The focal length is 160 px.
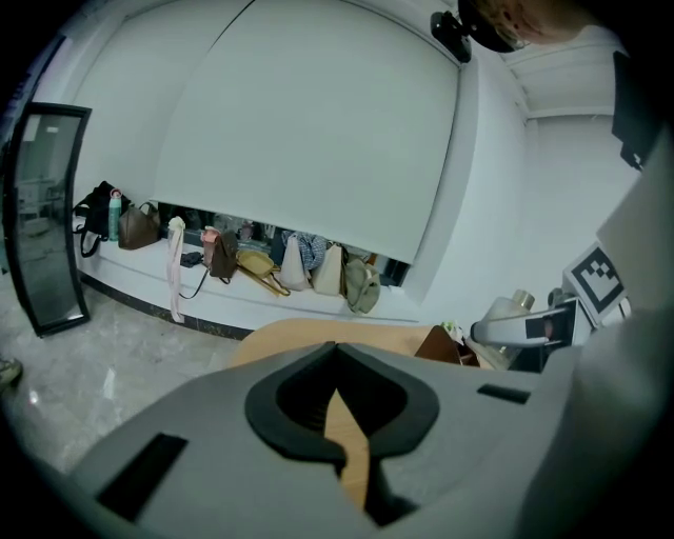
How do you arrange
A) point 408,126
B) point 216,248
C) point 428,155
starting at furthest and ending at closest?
point 428,155, point 408,126, point 216,248

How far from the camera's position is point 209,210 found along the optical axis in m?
0.676

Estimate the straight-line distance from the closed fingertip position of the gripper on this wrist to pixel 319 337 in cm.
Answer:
30.8

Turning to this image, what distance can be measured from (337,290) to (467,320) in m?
1.368

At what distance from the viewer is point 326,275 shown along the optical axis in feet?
2.406

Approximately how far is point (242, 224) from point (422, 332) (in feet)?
4.588

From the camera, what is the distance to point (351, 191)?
0.828m

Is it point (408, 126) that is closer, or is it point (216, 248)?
point (216, 248)

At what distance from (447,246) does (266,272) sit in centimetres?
105.4

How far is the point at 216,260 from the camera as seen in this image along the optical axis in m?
0.558

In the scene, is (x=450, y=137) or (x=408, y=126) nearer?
(x=408, y=126)

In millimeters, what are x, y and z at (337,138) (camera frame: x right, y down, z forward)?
(3, -689, 714)

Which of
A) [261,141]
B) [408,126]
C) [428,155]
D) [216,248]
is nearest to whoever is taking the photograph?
[216,248]

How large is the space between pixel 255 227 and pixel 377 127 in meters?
1.132

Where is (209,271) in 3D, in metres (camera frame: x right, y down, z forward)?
(-0.570, 0.018, 0.597)

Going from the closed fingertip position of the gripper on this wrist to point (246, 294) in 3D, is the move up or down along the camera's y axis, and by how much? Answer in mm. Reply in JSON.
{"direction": "down", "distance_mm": 72}

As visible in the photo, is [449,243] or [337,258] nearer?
[337,258]

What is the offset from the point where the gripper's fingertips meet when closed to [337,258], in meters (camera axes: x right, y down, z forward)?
(-0.006, -0.093, 0.617)

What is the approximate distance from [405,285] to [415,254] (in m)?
0.251

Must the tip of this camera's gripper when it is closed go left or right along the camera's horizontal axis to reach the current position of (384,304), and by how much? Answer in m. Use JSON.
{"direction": "right", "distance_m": 0.286}

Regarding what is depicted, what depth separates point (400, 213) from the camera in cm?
94.6

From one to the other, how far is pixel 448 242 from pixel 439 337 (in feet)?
2.519

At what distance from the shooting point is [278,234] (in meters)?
0.847

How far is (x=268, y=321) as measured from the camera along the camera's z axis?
743 millimetres

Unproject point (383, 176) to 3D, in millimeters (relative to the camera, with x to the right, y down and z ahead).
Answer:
(276, -536, 843)

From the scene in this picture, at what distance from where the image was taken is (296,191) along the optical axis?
760 millimetres

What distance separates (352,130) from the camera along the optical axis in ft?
2.337
